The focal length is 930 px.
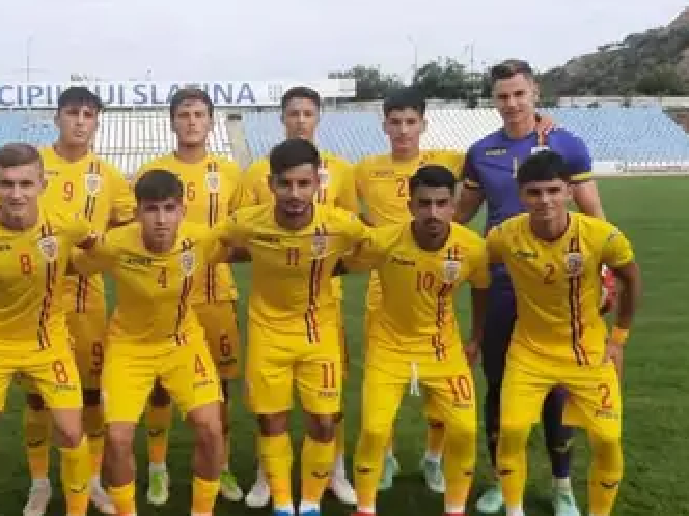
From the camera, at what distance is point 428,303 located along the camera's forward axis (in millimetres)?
4889

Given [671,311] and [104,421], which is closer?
[104,421]

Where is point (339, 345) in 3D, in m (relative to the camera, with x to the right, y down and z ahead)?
(-0.03, 0.47, 5.04)

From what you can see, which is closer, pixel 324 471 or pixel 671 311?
pixel 324 471

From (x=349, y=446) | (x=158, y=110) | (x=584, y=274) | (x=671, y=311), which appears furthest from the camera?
(x=158, y=110)

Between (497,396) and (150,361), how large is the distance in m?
2.05

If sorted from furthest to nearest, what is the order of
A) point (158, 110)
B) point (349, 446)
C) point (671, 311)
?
point (158, 110) > point (671, 311) > point (349, 446)

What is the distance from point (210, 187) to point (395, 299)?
134cm

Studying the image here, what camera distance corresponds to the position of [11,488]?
5301 millimetres

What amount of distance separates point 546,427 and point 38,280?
292cm

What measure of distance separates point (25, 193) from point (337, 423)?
216 centimetres

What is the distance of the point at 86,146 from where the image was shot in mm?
5375

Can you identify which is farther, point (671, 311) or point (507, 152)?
point (671, 311)

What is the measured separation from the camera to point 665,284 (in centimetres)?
1292

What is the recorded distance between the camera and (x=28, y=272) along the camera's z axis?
14.7 feet

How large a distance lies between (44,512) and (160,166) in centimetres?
208

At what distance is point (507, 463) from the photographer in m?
4.79

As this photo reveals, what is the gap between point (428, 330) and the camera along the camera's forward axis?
493cm

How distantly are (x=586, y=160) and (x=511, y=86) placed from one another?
0.56 metres

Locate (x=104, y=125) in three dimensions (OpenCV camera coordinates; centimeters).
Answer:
(-1367, -763, 5203)

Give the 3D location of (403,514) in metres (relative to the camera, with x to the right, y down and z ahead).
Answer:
(0.31, 1.39, 5.07)

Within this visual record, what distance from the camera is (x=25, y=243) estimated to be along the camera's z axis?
4.46 meters

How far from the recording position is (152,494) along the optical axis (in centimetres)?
517
